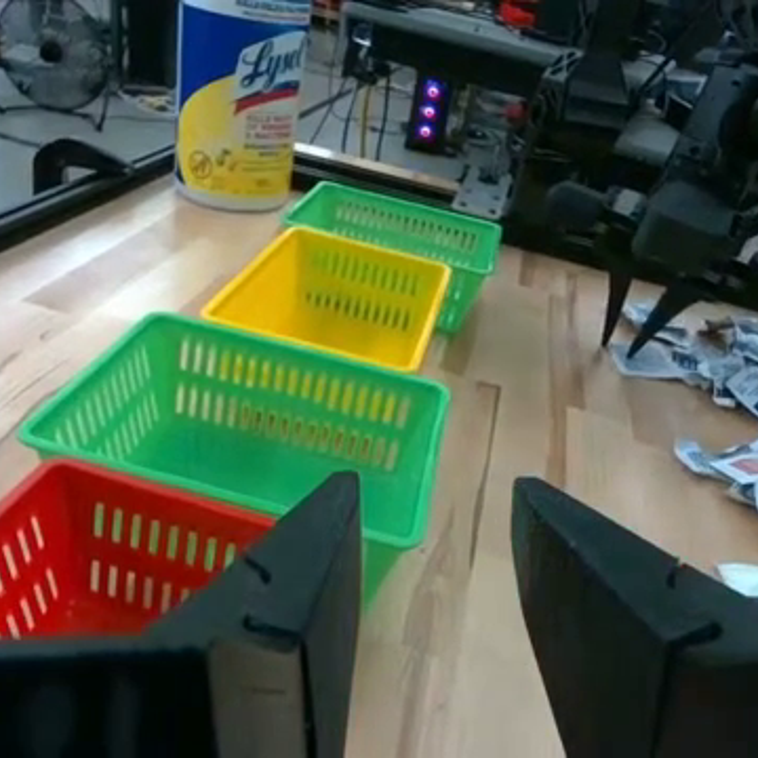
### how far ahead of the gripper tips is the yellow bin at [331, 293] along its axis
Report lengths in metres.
0.371 m

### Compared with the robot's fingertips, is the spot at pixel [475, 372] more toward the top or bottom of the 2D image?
Top

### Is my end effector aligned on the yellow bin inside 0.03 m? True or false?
False

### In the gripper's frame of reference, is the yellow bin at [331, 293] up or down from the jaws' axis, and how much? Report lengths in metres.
Down: 0.047 m

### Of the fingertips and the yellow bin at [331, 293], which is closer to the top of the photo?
The yellow bin at [331, 293]

